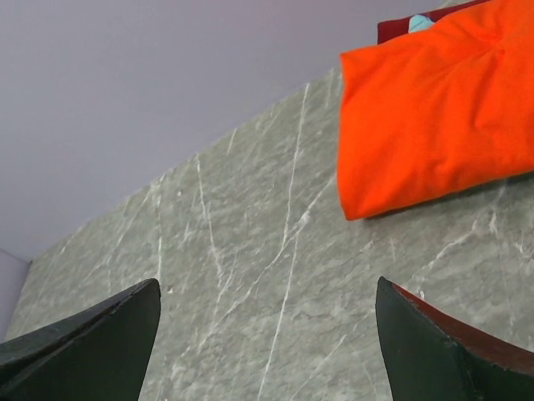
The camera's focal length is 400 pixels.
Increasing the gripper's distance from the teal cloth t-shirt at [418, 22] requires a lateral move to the left.
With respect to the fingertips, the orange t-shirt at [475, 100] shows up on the right side of the frame.
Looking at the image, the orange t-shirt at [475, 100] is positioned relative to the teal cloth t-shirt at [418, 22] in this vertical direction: down.
